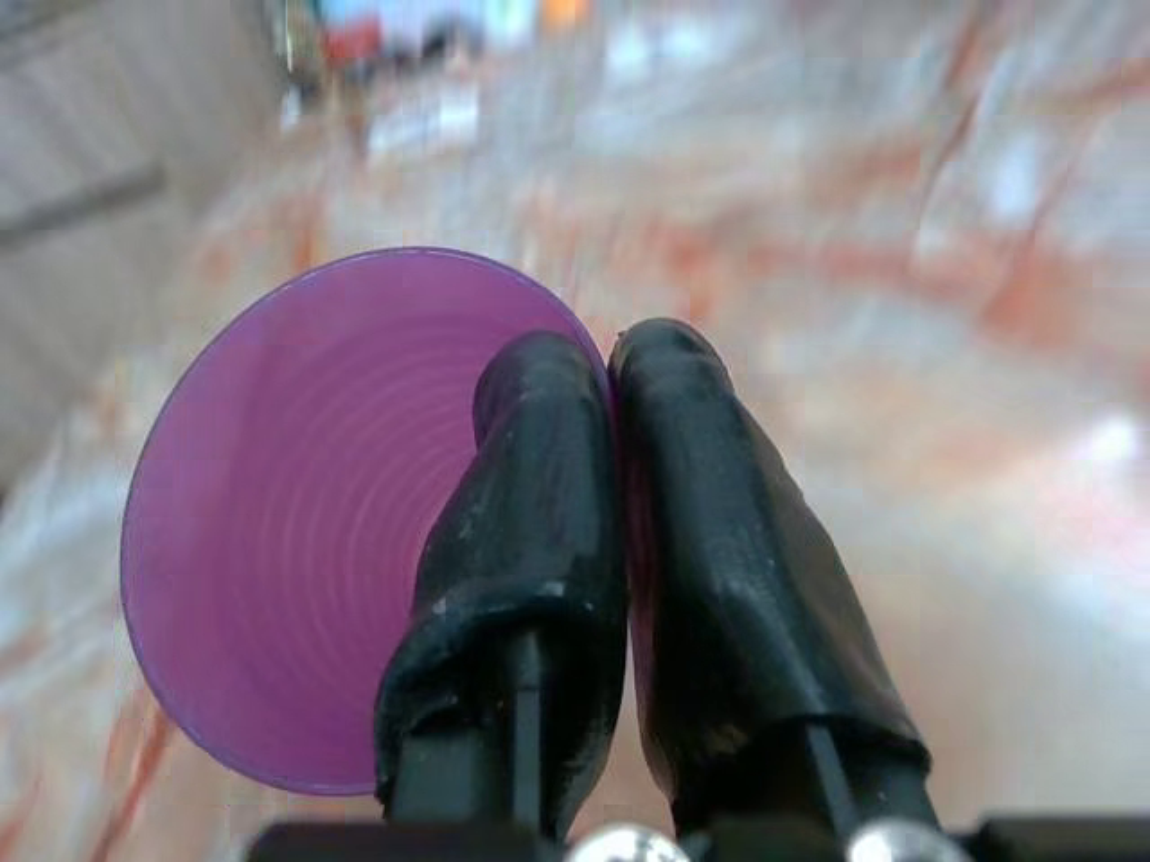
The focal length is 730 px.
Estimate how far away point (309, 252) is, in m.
0.49
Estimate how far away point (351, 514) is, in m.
0.12
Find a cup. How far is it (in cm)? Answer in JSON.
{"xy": [308, 521], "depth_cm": 11.2}
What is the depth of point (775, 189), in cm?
36.2
